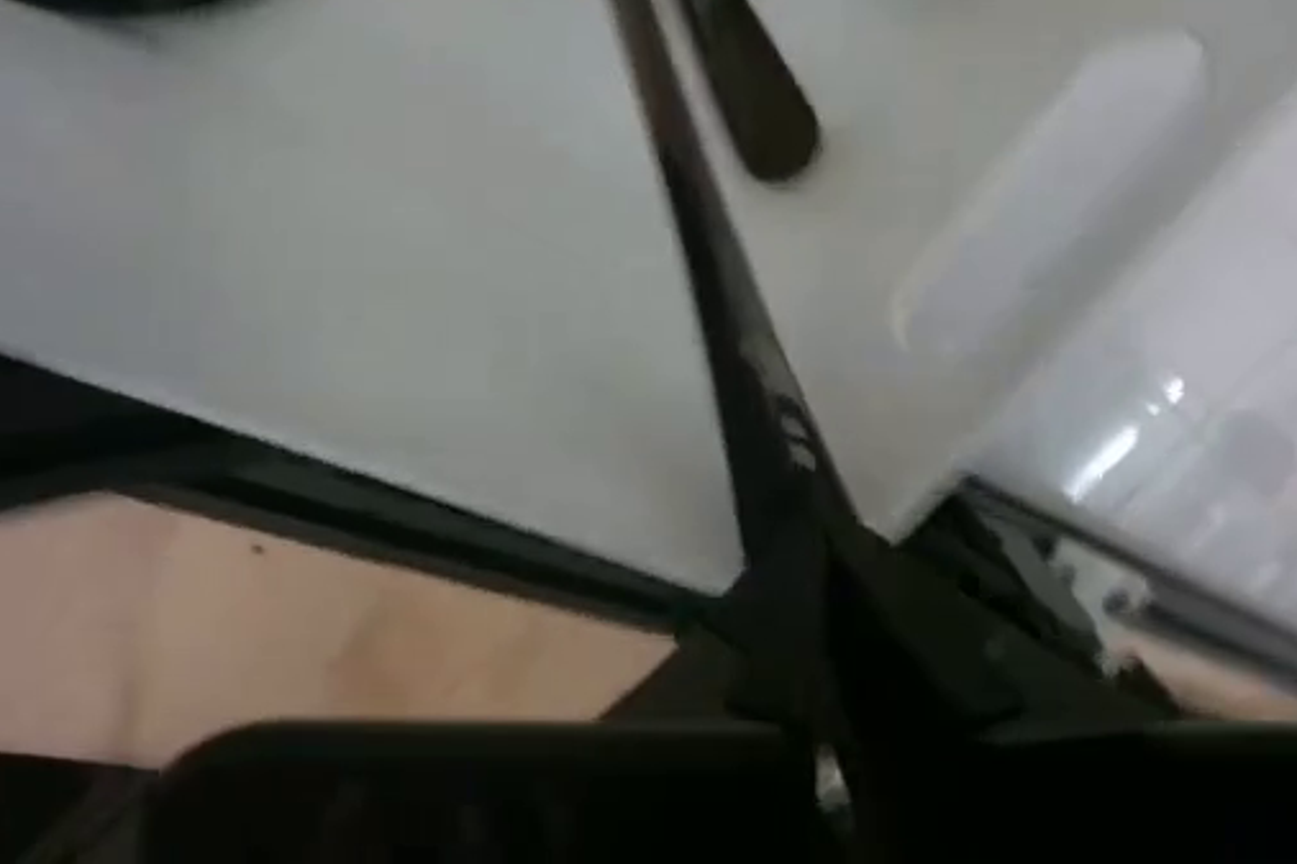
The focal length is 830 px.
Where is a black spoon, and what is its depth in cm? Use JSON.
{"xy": [770, 119], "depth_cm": 15.9}
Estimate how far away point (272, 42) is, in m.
0.127
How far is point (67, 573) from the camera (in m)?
0.182
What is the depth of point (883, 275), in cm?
19.6
